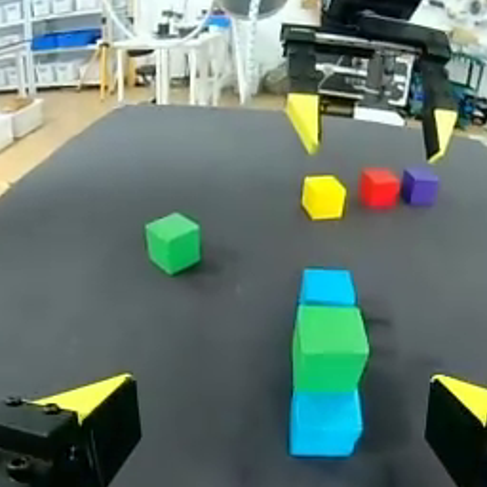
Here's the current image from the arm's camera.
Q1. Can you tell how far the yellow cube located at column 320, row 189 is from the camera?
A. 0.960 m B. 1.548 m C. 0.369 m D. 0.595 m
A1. C

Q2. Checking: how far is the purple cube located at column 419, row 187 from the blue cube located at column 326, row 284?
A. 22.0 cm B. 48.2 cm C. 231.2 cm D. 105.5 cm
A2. A

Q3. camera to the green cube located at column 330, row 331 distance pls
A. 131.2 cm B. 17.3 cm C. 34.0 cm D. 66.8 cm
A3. B

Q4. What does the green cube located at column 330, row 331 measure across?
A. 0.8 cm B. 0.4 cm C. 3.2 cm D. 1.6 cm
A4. C

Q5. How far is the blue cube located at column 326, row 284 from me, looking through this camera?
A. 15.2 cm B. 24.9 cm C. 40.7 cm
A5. B

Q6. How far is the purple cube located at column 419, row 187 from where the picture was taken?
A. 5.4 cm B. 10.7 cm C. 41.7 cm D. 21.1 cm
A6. C

